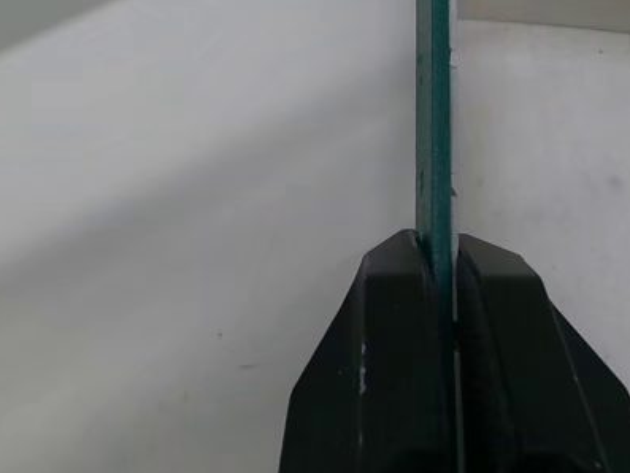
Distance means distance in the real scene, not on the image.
Operator: Point (x=578, y=88) and point (x=305, y=119): distance?
Robot: approx. 2.0 in
Operator: Depth to point (x=373, y=146), please.
Robot: approx. 4.4 in
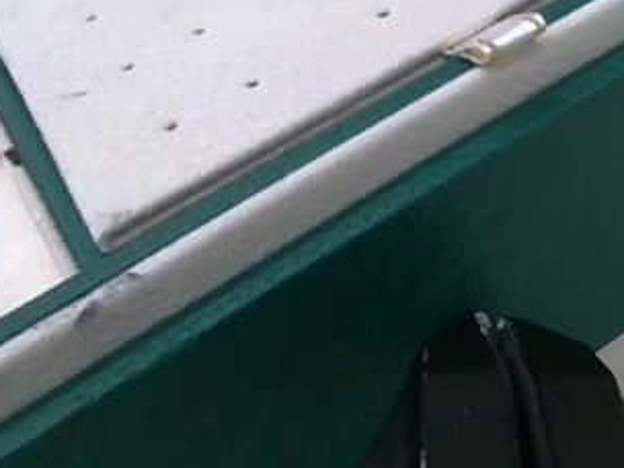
Operator: Point (x=206, y=442) and point (x=427, y=148): distance?
Robot: approx. 1.5 in
Operator: Depth to point (x=499, y=239), please.
Robot: approx. 3.6 in
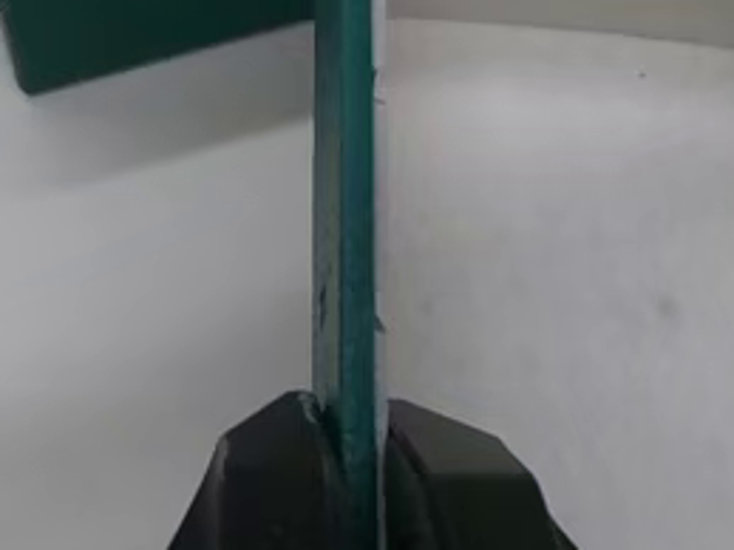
Operator: Point (x=542, y=231) and point (x=653, y=43): distance?
Robot: approx. 1.1 in
Operator: Depth to point (x=596, y=114), please.
Robot: approx. 5.0 in
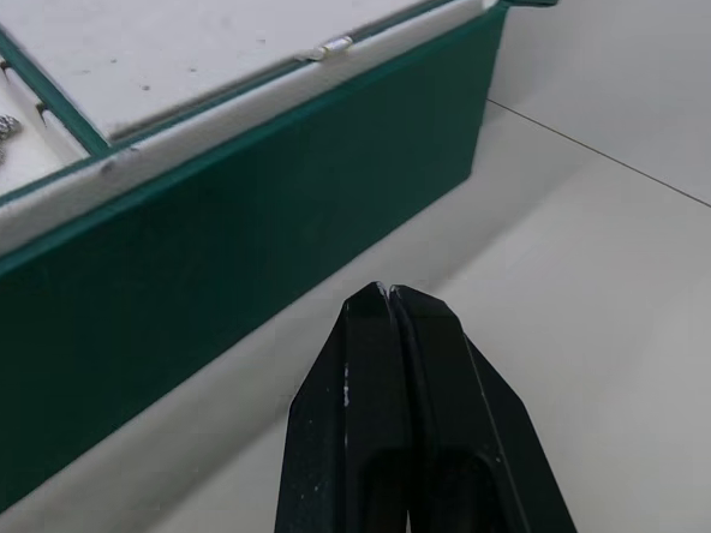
Operator: Point (x=362, y=16) and point (x=261, y=439): distance?
Robot: approx. 4.0 in
Operator: Depth to point (x=362, y=16), please.
Robot: approx. 4.3 in
